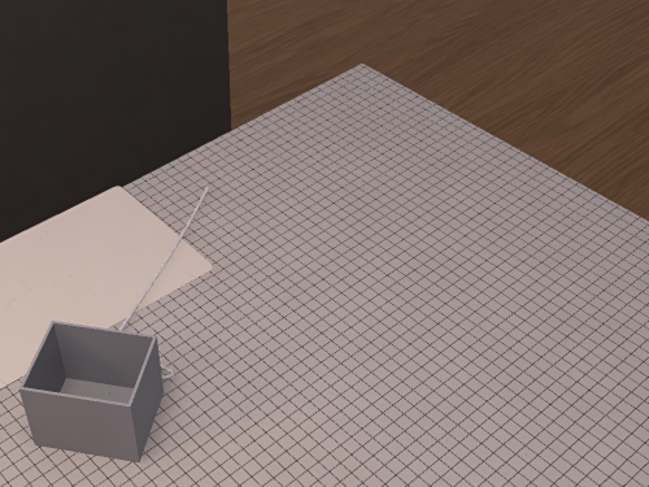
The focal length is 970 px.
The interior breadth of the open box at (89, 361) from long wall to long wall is 0.088 metres.
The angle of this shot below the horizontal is 42°.
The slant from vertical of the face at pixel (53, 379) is 0°.
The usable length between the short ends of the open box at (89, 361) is 0.108 metres.
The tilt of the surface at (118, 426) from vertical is 0°.
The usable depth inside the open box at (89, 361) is 0.089 metres.
